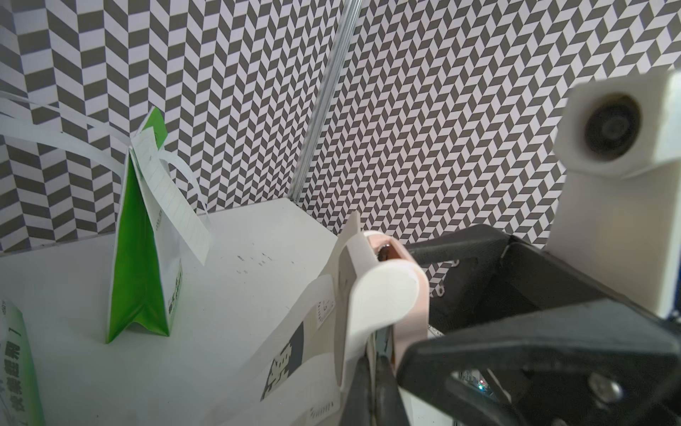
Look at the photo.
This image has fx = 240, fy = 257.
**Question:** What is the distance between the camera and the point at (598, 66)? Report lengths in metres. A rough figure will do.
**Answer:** 0.46m

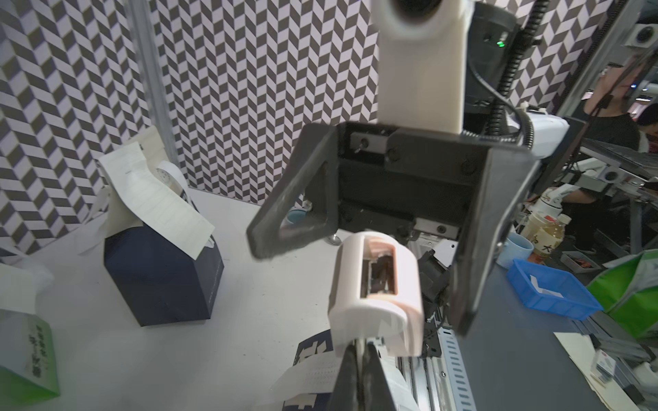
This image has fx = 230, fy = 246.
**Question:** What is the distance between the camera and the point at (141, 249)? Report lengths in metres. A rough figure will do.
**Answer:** 0.31m

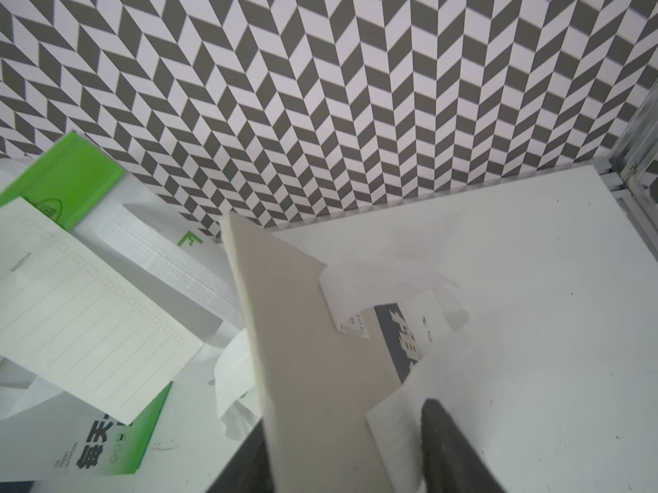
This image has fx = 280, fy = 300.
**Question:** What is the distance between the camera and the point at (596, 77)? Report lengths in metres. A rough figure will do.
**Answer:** 0.30m

